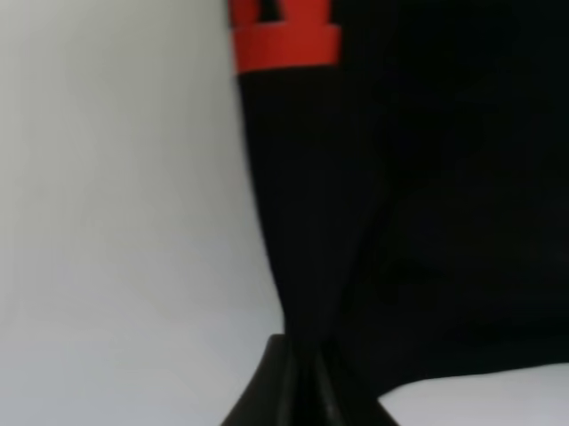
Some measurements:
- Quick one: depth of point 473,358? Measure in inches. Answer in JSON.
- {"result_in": 11}
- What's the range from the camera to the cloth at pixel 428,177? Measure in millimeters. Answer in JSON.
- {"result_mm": 243}
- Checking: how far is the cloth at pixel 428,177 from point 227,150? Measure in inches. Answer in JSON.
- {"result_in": 4}
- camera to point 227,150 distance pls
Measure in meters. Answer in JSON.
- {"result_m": 0.24}
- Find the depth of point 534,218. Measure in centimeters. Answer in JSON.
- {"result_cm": 25}
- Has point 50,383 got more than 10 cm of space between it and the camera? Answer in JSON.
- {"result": true}
